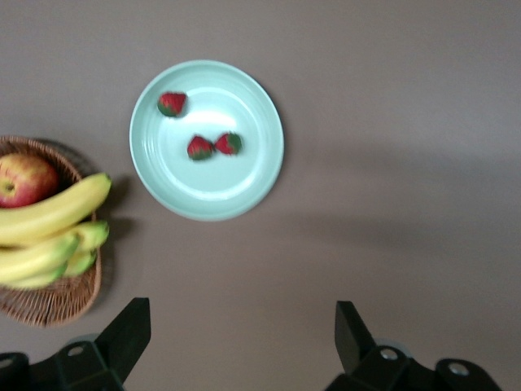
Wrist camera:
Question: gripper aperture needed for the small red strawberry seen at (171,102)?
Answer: Around 3.1 cm.

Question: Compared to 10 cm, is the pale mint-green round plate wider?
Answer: Yep.

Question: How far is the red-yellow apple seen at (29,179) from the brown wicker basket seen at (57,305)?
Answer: Around 21.2 cm.

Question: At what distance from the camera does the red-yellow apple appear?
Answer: Around 38.6 cm.

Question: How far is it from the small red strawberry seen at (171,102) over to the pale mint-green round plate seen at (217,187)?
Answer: Around 12.3 cm.

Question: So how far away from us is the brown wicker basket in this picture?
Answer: Around 48.2 cm.

